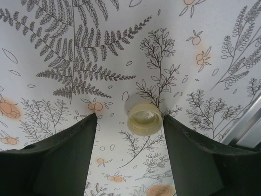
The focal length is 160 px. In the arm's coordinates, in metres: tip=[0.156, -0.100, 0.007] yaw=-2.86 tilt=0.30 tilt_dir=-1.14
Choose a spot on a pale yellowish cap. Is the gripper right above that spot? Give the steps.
Pale yellowish cap: at (143, 119)
Spot straight below the gripper: (129, 118)
Offset right in the image ≈ 0.013 m
Offset up in the image ≈ -0.001 m
Image right, in the arm's axes = (cos(yaw), sin(yaw)) = (cos(-2.86), sin(-2.86)) = (-0.961, -0.278)
Image up, in the arm's axes = (-sin(yaw), cos(yaw)) = (0.278, -0.961)
Move = offset right · image right + offset up · image up = 0.013 · (-0.961, -0.278) + (-0.001) · (0.278, -0.961) = (-0.013, -0.003) m
Goal = tip + move = (0.156, -0.100) + (-0.013, -0.003) = (0.143, -0.103) m
Length of the move = √((-0.013)² + (-0.003)²) = 0.013 m
Lined up (within 0.02 m)? 0.013 < 0.02, so yes
